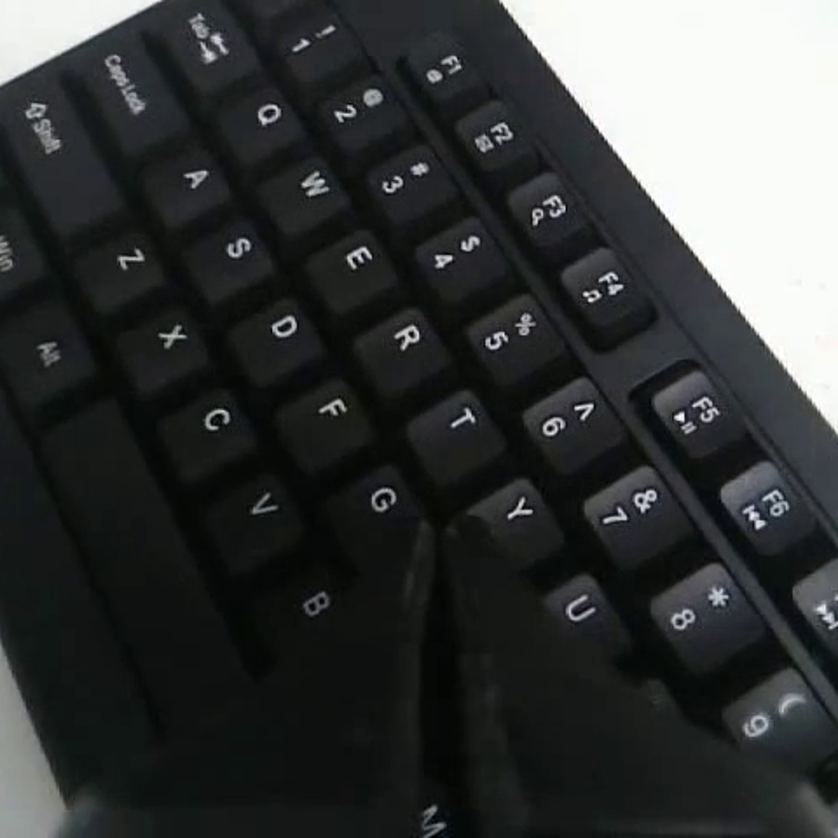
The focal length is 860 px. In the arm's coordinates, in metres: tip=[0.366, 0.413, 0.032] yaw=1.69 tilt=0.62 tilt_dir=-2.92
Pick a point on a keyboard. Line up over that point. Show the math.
Keyboard: at (285, 332)
Where the gripper would land: (439, 623)
Error right in the picture ~ -0.029 m
Error up in the picture ~ 0.052 m
Picture right, in the arm's axes = (cos(yaw), sin(yaw)) = (cos(1.69), sin(1.69)) = (-0.119, 0.993)
Picture up, in the arm's axes = (-sin(yaw), cos(yaw)) = (-0.993, -0.119)
Move = error right * picture right + error up * picture up = -0.029 * (-0.119, 0.993) + 0.052 * (-0.993, -0.119) = (-0.048, -0.035) m
Target = tip + move = (0.366, 0.413) + (-0.048, -0.035) = (0.318, 0.378) m
Distance to move = sqrt((-0.048)**2 + (-0.035)**2) = 0.059 m
Already lined up (within 0.02 m)? 0.059 >= 0.02, so no
